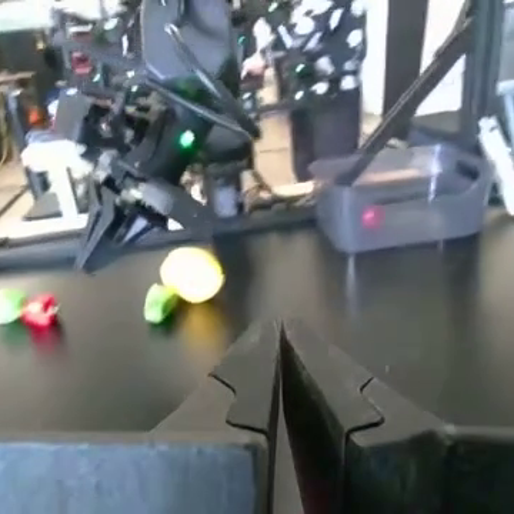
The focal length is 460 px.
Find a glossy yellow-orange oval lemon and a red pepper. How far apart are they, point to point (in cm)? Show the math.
Glossy yellow-orange oval lemon: at (190, 266), depth ≈ 46.7 cm
Red pepper: at (42, 307), depth ≈ 46.5 cm
Difference in the image plane ≈ 15.5 cm
Depth difference = 46.7 − 46.5 = 0.2 cm
Distance = √(difference in the image plane² + depth difference²) = √(15.5² + 0.2²) = 15.5 cm
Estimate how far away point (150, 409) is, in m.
0.344
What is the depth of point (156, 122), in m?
0.355
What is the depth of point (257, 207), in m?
0.667
